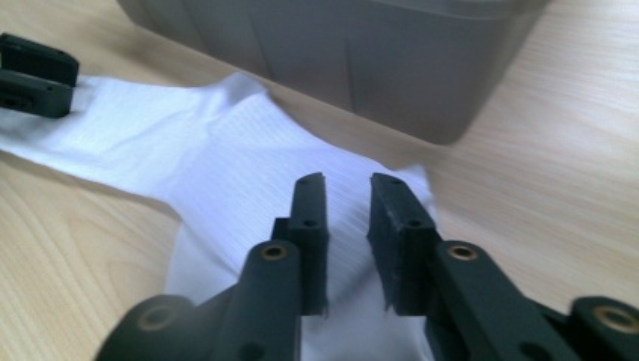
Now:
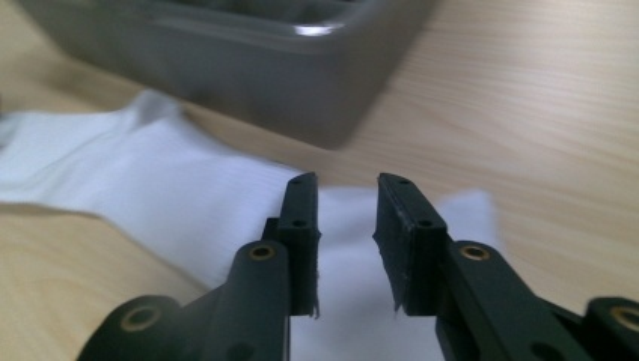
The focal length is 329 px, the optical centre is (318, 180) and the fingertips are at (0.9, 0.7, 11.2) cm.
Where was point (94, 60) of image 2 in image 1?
[170, 31]
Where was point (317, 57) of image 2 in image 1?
[476, 24]
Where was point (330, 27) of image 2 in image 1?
out of view
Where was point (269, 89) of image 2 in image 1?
[382, 67]
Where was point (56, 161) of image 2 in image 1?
[129, 137]
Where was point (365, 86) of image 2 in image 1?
[493, 72]
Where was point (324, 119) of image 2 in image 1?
[444, 107]
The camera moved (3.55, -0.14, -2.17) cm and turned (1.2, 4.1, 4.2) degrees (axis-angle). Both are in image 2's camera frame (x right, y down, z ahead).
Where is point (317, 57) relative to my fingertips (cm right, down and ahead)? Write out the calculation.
Same point in image 1: (476, 24)
Lens distortion: small
Corrected for the turn = (476, 24) rotated by (-1.2, -4.1, -4.2) degrees = (436, 27)
Disparity in x = 436 − 317 = 119 px
Pixels from centre = 436 − 318 = 118 px
Depth = (focal length × move right − pixels from centre × move ahead) / disparity = (329 × 3.55 − 118 × (-2.17)) / 119 = (1167.95 − (-256.06)) / 119 = 1424.01 / 119 = 12.0 cm
Right of the camera = (x − centre x) × depth / focal length = (317 − 318) × 12.0 / 329 = 0.0 cm
Down from the camera = (y − centre y) × depth / focal length = (57 − 180) × 12.0 / 329 = -4.5 cm
From the fingertips = (right, down, depth) − fingertips = (0.0, -4.5, 12.0) − (0.9, 0.7, 11.2) = (-0.9, -5.2, 0.8) cm
Would the fingertips close on that exact spot? no
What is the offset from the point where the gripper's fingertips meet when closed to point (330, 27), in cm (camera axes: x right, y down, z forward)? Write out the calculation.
Same point in image 1: out of view, so can't triangulate
Estimated depth ≈ 11.9 cm
Right of the camera = (x − centre x) × depth / focal length = (330 − 318) × 11.9 / 329 = 0.4 cm
Down from the camera = (y − centre y) × depth / focal length = (27 − 180) × 11.9 / 329 = -5.5 cm
From the fingertips = (right, down, depth) − fingertips = (0.4, -5.5, 11.9) − (0.9, 0.7, 11.2) = (-0.5, -6.2, 0.7) cm
Would the fingertips close on that exact spot? no
